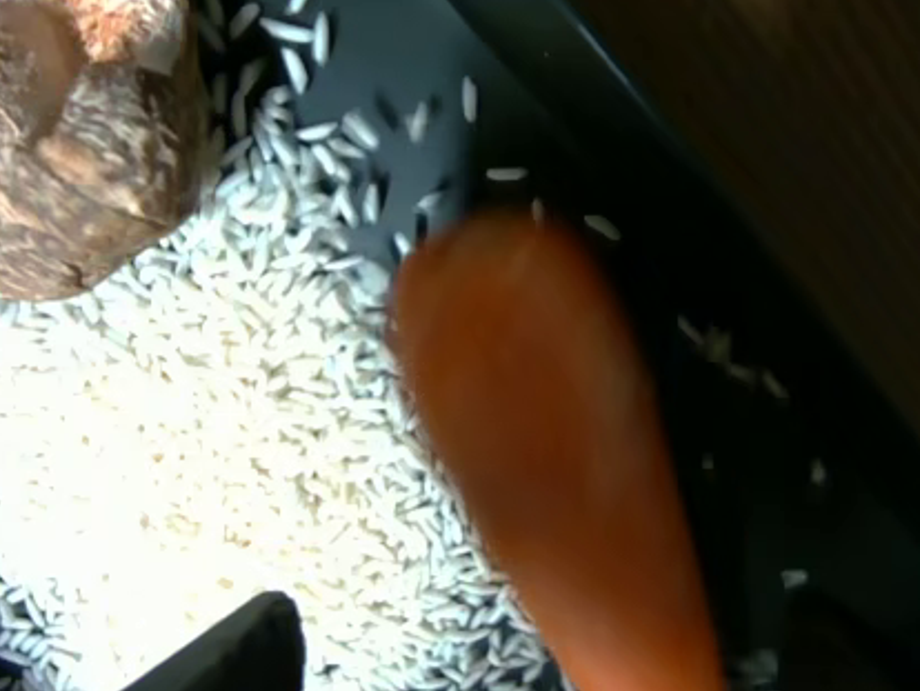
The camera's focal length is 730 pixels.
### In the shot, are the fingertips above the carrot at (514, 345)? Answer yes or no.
No

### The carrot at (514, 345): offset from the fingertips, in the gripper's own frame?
Left: 0.3 cm; up: 3.4 cm; forward: 1.5 cm

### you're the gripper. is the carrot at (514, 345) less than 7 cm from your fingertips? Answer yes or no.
Yes

